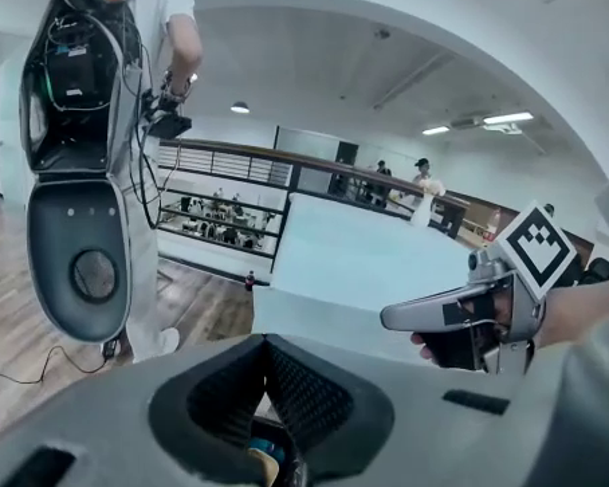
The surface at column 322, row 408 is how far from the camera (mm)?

I'd say 66 millimetres.

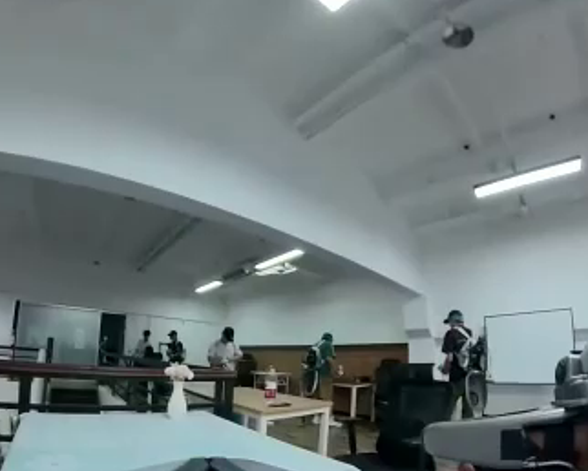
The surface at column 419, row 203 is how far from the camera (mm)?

I'd say 4709 millimetres.

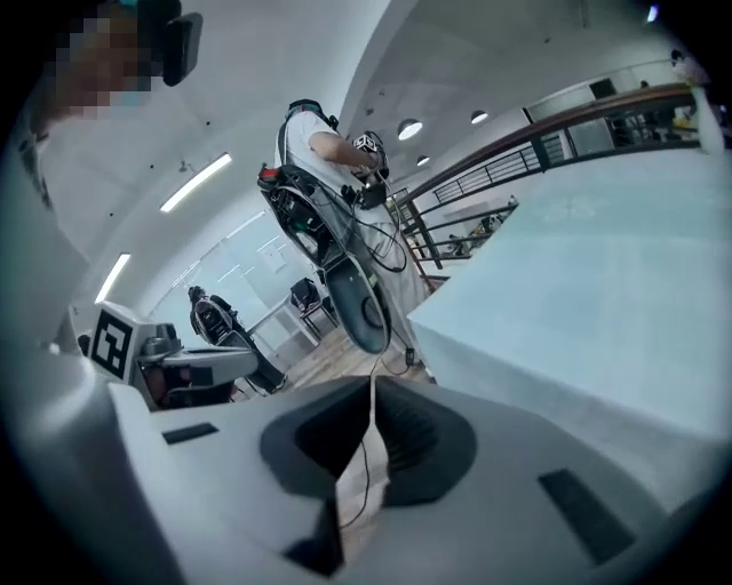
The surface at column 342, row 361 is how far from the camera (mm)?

I'd say 1617 millimetres.

